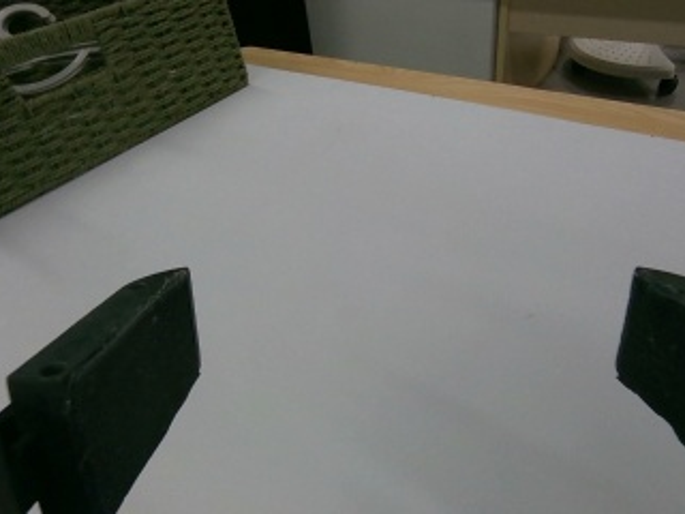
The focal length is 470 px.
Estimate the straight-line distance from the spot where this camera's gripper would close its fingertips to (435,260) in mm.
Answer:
183

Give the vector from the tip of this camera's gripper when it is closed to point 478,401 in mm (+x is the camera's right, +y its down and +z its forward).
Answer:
(50, 60, 104)

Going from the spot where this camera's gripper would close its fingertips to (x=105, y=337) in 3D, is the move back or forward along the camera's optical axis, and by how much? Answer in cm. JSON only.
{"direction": "back", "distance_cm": 4.4}

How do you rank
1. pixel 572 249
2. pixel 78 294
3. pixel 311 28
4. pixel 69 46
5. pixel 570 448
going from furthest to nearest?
pixel 311 28 → pixel 69 46 → pixel 78 294 → pixel 572 249 → pixel 570 448

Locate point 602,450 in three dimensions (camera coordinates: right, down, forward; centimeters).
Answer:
(11.0, 8.2, 19.0)

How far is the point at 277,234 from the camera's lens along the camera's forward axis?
33.2cm

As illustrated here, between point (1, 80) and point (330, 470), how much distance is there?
0.390 metres

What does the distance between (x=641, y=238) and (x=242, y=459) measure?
0.853ft

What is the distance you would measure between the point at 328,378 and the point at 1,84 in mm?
355

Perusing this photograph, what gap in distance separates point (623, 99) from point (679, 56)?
0.379 meters

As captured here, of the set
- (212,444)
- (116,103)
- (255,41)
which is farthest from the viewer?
(255,41)

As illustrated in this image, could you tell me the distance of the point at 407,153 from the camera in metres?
0.388

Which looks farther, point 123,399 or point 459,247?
point 459,247

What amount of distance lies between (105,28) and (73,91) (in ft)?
0.206

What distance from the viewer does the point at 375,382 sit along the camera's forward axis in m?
0.233

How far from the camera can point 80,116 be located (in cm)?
42.3

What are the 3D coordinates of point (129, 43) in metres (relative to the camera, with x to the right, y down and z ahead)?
(-0.197, -0.197, 0.438)

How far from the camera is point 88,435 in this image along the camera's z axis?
0.063m

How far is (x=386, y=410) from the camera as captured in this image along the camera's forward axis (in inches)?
8.69

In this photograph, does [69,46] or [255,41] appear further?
[255,41]

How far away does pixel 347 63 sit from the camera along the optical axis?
587mm

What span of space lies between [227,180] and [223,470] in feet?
0.813

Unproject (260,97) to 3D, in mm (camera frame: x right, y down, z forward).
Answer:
(-90, -176, 516)

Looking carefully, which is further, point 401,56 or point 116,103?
point 401,56

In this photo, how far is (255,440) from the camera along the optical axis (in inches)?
8.66

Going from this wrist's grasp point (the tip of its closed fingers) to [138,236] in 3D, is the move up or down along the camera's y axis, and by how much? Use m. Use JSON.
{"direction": "up", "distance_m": 0.024}

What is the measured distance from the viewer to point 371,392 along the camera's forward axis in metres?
0.228
